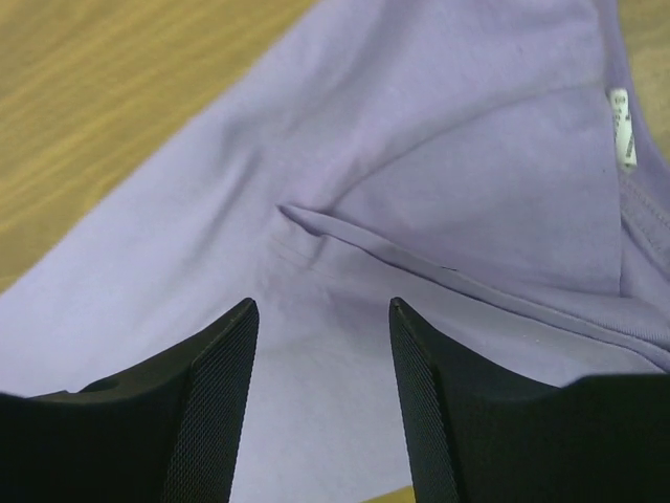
**Question:** In this wrist photo, which way must the white size label be shifted sideways to sit at the horizontal centre?
(1) left
(2) right
**Answer:** 1

**Question:** The white size label is fixed in place; which horizontal direction should the lavender cloth at x=408, y=140 be shifted to reach it?
(1) right
(2) left
**Answer:** 1

